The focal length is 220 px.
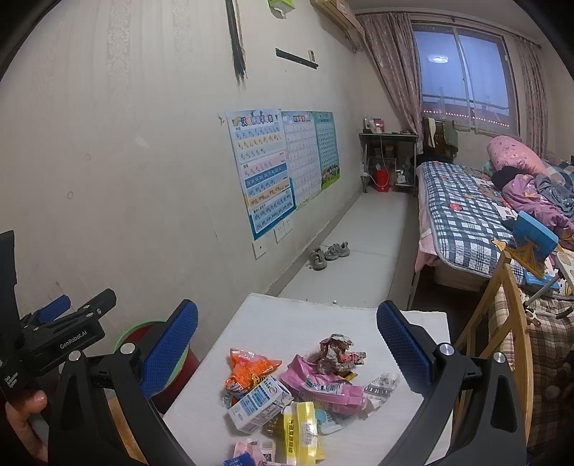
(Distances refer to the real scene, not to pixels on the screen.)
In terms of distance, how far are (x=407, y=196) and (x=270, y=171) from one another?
1946mm

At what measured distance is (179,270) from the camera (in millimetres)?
704

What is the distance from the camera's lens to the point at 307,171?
135.6cm

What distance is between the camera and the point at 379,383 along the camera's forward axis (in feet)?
1.011

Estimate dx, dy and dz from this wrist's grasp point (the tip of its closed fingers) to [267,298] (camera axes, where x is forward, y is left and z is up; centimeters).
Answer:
(46.6, 5.8, -12.1)

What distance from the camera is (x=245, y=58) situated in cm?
73.0

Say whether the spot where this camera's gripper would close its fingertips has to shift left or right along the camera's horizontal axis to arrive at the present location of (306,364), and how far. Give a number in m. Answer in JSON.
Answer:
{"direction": "right", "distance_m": 0.032}

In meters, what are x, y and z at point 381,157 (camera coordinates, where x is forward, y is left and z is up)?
(2.456, -1.162, 1.053)

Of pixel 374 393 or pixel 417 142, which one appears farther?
pixel 417 142

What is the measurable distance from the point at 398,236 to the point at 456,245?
1.073 metres

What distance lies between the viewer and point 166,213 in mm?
629

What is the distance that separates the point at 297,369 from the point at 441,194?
113.3cm

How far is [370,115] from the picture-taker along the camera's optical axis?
7.814 feet

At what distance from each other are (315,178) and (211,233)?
908 millimetres

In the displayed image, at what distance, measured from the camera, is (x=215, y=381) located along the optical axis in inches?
15.09

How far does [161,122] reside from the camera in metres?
0.533

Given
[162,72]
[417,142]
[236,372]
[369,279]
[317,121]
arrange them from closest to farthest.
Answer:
[236,372]
[162,72]
[369,279]
[317,121]
[417,142]

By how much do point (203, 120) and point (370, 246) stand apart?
1.338 meters

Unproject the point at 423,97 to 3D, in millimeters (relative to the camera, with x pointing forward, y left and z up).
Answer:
(1924, -1678, 1797)

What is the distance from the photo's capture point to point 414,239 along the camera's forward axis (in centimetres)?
151.1

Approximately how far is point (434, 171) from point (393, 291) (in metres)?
1.104

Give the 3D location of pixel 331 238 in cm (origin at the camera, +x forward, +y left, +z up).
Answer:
(171.0, -33.6, 2.3)

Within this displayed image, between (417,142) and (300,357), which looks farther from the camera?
(417,142)

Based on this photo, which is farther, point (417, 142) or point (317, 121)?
point (417, 142)

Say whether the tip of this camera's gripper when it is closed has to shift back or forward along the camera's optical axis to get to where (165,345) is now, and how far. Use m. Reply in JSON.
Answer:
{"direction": "back", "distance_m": 0.054}

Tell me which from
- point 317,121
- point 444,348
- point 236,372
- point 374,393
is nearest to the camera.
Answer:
point 444,348

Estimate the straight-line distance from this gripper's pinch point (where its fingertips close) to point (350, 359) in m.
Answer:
0.276
